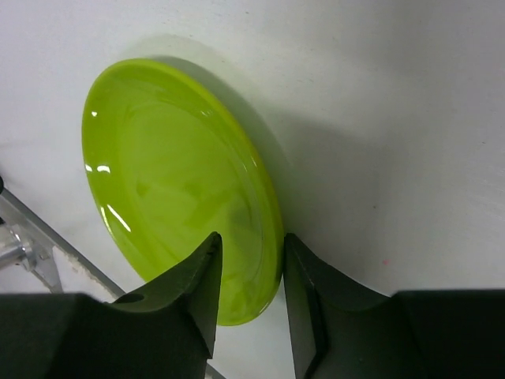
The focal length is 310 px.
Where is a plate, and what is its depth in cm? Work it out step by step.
Position in the image: (174, 174)
Edges: (121, 61), (245, 322)
Size in the image = sqrt((245 - 121)^2 + (322 - 61)^2) = 289 px
Physical size ≈ 15.0 cm
Distance from the camera = focal length * physical size / size in the image = 310 * 15.0 / 289 = 16.1 cm
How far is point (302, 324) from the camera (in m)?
0.094
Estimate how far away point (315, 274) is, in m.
0.093
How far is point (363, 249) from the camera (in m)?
0.132
